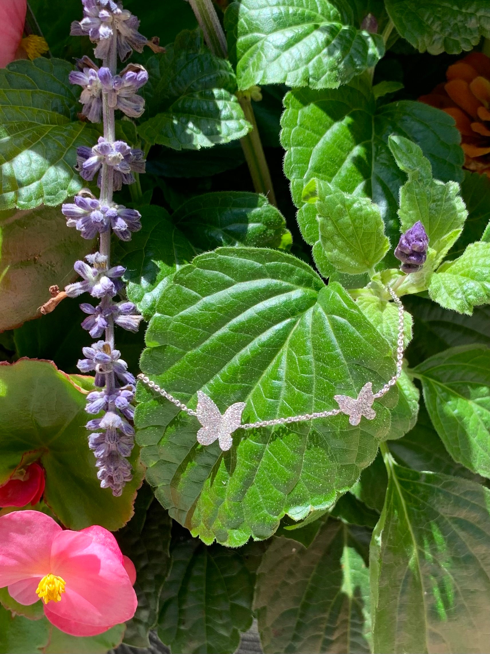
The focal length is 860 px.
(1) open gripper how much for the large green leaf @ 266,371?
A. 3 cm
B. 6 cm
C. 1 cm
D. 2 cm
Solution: B. 6 cm
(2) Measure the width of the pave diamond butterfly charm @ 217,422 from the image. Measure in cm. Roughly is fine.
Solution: 1 cm.
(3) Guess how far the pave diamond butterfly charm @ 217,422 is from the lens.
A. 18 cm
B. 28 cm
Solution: A. 18 cm
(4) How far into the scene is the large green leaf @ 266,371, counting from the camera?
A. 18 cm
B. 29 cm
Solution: A. 18 cm
